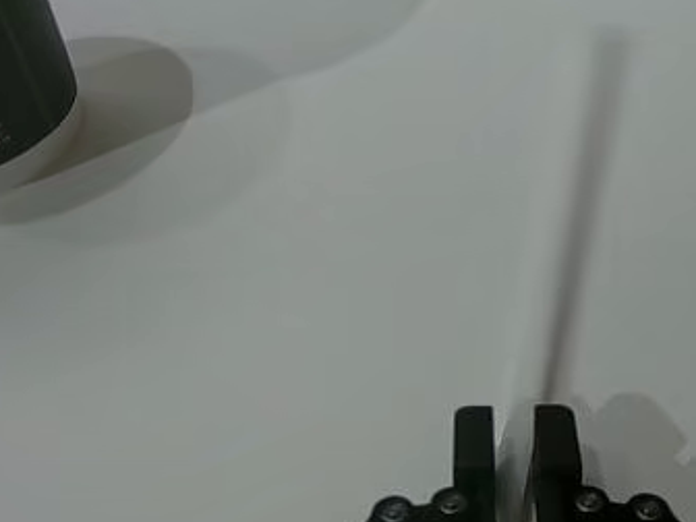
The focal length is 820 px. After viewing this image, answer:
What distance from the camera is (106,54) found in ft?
1.029

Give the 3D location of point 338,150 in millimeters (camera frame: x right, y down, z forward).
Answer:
(-2, -35, 260)

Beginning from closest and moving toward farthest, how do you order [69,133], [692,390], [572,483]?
[572,483]
[692,390]
[69,133]

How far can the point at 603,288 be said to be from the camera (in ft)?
0.683

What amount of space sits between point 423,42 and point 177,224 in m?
0.107

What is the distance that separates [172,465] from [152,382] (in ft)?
0.086

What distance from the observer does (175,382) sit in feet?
0.706

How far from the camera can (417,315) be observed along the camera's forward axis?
21.3cm

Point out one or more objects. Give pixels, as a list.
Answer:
- straw (512, 483)

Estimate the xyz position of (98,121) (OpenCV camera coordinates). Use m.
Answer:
(-0.084, -0.047, 0.289)

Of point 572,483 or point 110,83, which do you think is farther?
point 110,83

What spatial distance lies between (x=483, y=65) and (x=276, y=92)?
2.80 inches

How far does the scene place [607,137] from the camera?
244 millimetres

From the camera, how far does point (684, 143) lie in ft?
0.782

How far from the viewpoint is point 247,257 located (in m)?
0.240

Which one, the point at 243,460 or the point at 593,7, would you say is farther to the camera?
the point at 593,7

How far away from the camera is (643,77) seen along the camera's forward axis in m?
0.256

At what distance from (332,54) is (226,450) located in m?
0.151
